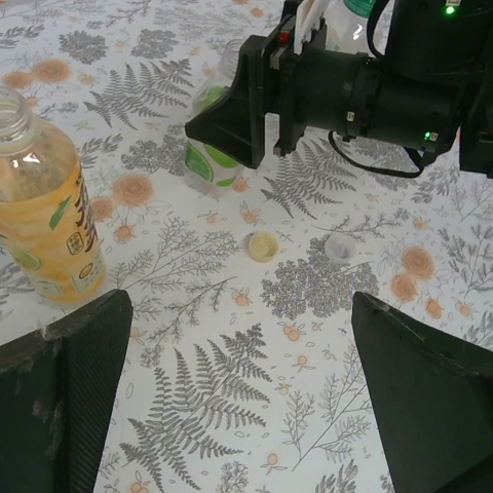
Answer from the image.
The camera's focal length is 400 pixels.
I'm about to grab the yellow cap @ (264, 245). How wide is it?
30 millimeters
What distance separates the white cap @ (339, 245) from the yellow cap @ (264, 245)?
88 millimeters
